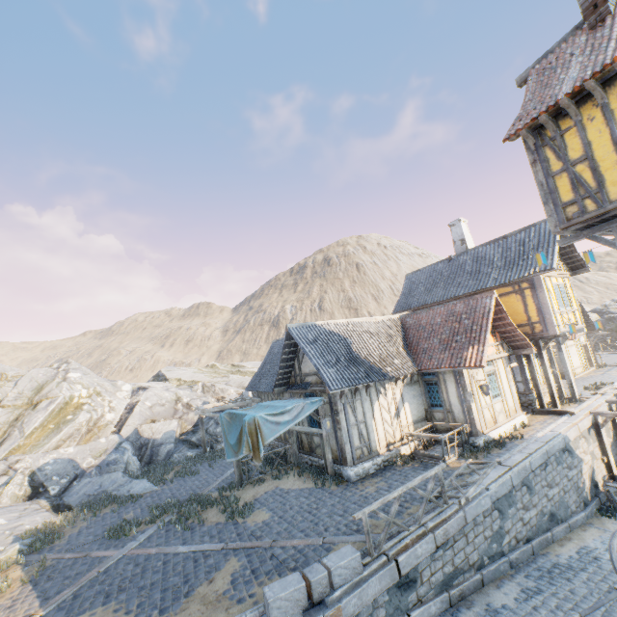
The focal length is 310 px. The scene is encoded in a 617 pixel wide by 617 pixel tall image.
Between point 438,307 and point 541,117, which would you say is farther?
point 438,307

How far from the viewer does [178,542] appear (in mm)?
9328

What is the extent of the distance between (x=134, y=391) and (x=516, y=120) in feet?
91.5

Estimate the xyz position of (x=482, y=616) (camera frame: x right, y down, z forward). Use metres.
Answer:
(4.02, 7.12, 7.13)

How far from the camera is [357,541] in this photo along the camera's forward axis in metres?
7.86

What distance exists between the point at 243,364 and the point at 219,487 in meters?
25.0

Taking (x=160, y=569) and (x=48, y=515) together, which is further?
(x=48, y=515)

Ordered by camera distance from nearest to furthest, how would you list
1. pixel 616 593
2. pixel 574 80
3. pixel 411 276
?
1. pixel 616 593
2. pixel 574 80
3. pixel 411 276

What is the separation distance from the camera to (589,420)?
46.9 feet

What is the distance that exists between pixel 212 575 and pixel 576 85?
575 inches

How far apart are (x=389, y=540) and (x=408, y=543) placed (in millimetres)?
424

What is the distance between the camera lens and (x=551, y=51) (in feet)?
31.7

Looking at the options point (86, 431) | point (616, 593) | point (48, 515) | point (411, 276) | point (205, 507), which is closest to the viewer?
point (616, 593)

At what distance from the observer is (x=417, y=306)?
818 inches

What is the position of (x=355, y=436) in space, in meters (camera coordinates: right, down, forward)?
(1.89, 5.15, 12.44)

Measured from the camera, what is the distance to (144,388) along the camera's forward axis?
23891 mm

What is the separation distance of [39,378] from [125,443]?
862cm

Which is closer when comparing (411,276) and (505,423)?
(505,423)

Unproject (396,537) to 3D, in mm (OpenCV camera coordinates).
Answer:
(2123, 5511, 7426)

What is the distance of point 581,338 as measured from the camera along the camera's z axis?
26.3 m

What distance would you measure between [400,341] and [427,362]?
224cm

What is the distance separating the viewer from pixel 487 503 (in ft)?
29.7

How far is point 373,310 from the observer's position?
78312 mm
